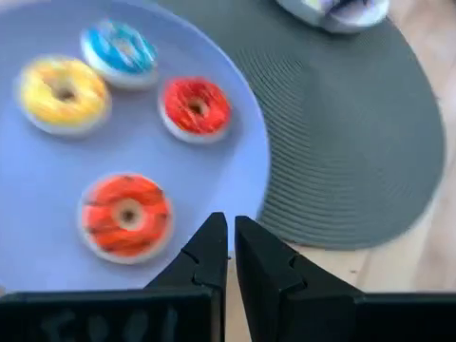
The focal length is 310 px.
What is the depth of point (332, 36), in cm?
32.8
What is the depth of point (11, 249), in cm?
15.0
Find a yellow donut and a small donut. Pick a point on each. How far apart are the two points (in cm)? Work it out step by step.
Yellow donut: at (65, 96), depth ~ 18.6 cm
Small donut: at (125, 228), depth ~ 17.6 cm
Difference across the image ~ 8.8 cm
Depth difference = 18.6 - 17.6 = 1.0 cm
Distance = sqrt(difference across the image**2 + depth difference**2) = sqrt(8.8**2 + 1.0**2) = 8.9 cm
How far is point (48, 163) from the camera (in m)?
0.183
